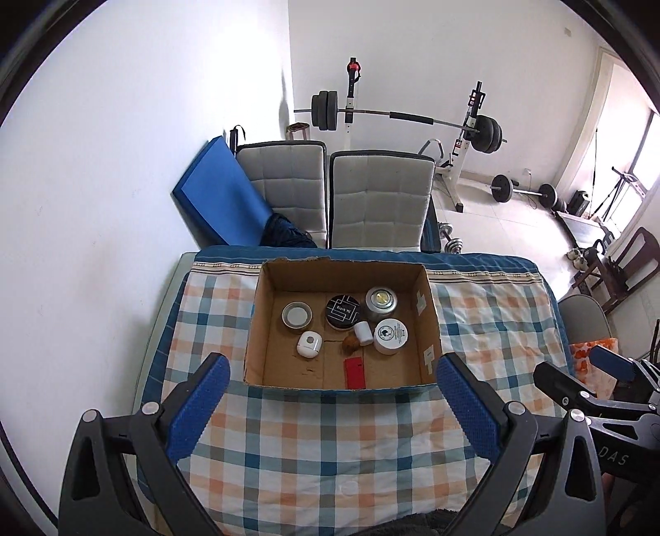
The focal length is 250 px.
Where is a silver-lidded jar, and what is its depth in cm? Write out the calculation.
Pixel: (297, 315)
Endpoints: (286, 326), (307, 305)
Apparent span = √((307 - 286)² + (326 - 305)²) = 30 px
Actual span ≈ 5.9 cm
Depth = focal length × actual span / apparent span = 250 × 5.9 / 30 = 49.2 cm
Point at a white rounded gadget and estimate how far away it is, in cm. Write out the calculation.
Pixel: (309, 345)
Endpoints: (305, 357), (313, 331)
Apparent span = √((313 - 305)² + (357 - 331)²) = 27 px
Actual span ≈ 5.2 cm
Depth = focal length × actual span / apparent span = 250 × 5.2 / 27 = 48.1 cm
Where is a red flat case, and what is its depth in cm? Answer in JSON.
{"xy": [355, 372], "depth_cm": 44.1}
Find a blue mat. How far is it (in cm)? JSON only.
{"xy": [222, 201], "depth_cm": 72.9}
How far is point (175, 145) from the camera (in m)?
0.515
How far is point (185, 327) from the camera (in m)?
0.485
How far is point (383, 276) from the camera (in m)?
0.504
